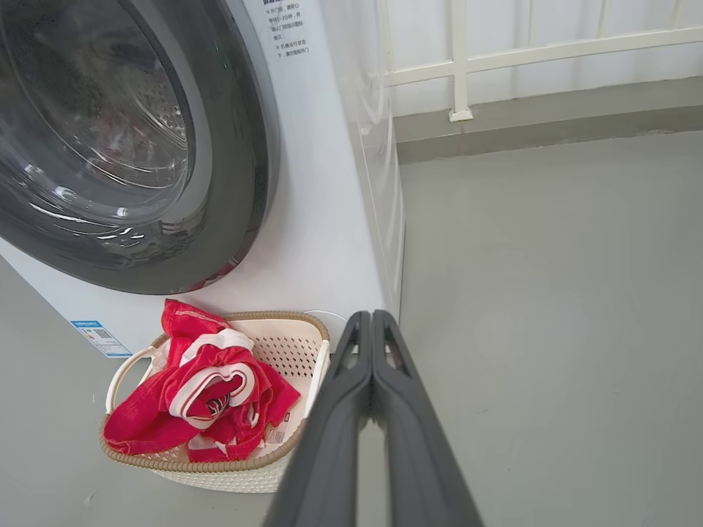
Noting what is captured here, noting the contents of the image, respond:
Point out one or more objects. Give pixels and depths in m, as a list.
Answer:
- white washing machine (315,206): 0.455 m
- low kerb (586,110): 1.150 m
- cream basket (294,345): 0.597 m
- white railing (553,53): 1.163 m

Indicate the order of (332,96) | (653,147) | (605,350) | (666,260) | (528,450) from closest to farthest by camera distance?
(332,96) → (528,450) → (605,350) → (666,260) → (653,147)

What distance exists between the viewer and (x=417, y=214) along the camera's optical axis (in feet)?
3.35

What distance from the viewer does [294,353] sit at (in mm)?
606

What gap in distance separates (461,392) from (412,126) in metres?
1.05

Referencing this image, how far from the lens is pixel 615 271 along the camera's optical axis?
2.301 feet

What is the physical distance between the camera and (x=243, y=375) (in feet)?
1.61

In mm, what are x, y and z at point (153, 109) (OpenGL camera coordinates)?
(-234, 181, -435)

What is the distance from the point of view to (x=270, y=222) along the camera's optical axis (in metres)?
0.48

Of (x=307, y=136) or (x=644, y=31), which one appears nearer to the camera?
(x=307, y=136)

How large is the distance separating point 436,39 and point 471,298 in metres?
0.97

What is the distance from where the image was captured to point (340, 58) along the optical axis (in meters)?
0.37

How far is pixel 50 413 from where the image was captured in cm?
72.6

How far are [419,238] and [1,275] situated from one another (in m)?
1.51

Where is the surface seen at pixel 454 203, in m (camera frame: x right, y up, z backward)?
(0.287, 0.167, -1.024)

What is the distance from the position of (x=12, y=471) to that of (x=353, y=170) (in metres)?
0.84

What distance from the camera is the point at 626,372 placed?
53.2 centimetres

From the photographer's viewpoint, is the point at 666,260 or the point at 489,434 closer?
the point at 489,434
